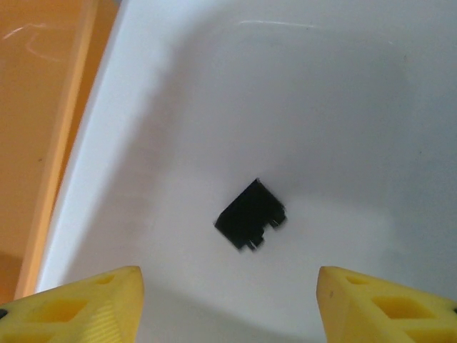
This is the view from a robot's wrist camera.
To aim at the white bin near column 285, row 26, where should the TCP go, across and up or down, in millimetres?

right 35 mm; up 80 mm

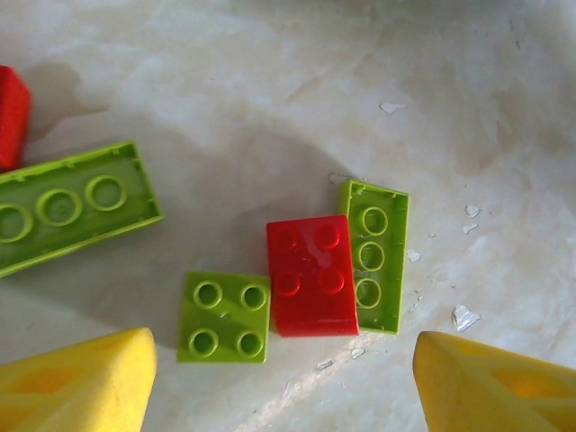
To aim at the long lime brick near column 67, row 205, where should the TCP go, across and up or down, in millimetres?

left 76 mm; up 22 mm

